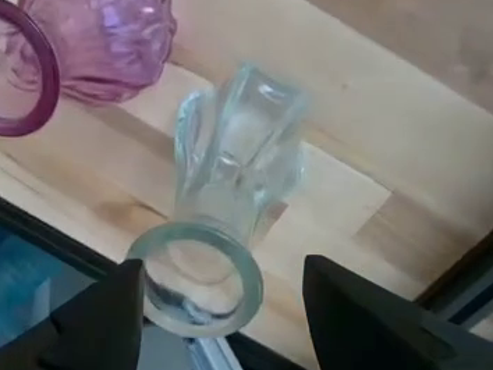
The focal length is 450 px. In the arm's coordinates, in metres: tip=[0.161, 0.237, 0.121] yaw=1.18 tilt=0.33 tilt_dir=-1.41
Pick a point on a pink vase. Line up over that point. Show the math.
Pink vase: at (78, 43)
Spot straight below the gripper: (278, 112)
Error right in the image ~ -0.061 m
Error up in the image ~ 0.042 m
Image right, in the arm's axes = (cos(yaw), sin(yaw)) = (cos(1.18), sin(1.18)) = (0.381, 0.925)
Image up, in the arm's axes = (-sin(yaw), cos(yaw)) = (-0.925, 0.381)
Move = error right * image right + error up * image up = -0.061 * (0.381, 0.925) + 0.042 * (-0.925, 0.381) = (-0.062, -0.040) m
Goal = tip + move = (0.161, 0.237) + (-0.062, -0.040) = (0.099, 0.197) m
Distance to move = sqrt((-0.062)**2 + (-0.040)**2) = 0.074 m
Lined up already (within 0.02 m)? 0.074 >= 0.02, so no
